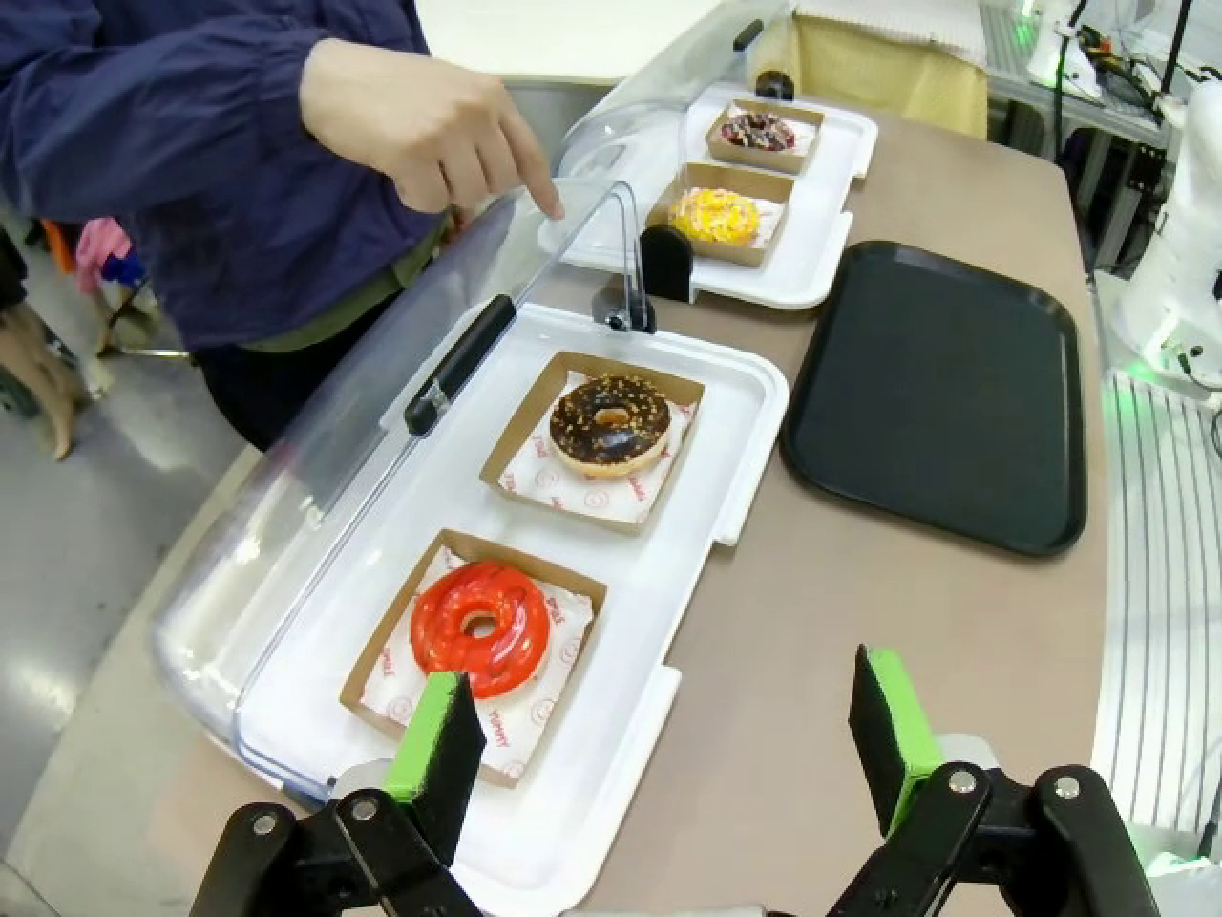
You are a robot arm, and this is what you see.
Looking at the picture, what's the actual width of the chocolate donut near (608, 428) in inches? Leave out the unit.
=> 4
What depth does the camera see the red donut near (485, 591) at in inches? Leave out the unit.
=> 17
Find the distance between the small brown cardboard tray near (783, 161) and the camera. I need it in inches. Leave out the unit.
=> 30
